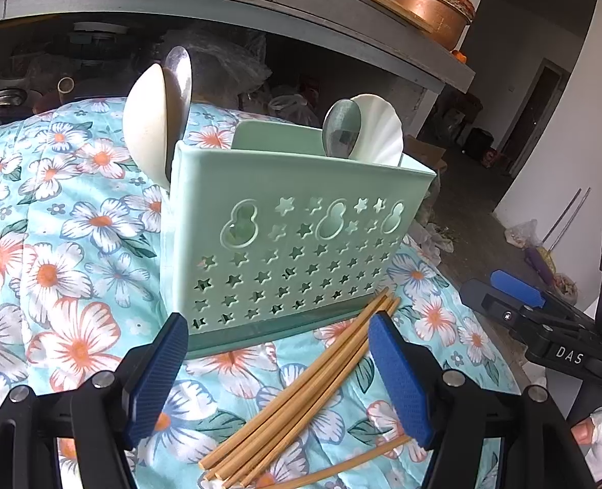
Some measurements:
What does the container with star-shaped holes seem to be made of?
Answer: It seems to be made of plastic.
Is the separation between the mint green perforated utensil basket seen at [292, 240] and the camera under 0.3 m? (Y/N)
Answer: Y
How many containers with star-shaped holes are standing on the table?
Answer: Just one
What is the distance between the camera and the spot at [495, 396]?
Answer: roughly 0.073 m
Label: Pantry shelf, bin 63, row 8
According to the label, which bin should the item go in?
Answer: Bin 63
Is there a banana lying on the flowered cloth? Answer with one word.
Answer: No
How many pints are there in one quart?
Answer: Two pints
